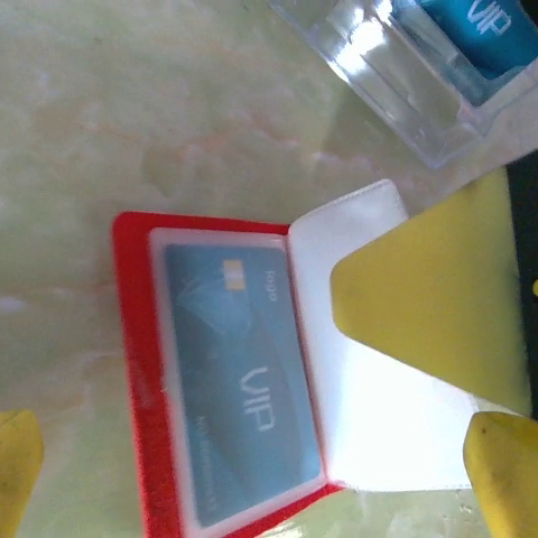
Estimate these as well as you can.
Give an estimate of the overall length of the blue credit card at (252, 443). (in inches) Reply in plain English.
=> The overall length of the blue credit card at (252, 443) works out to 3.4 inches.
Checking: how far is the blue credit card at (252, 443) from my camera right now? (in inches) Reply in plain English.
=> From the viewpoint of this photo, the blue credit card at (252, 443) is 5.8 inches away.
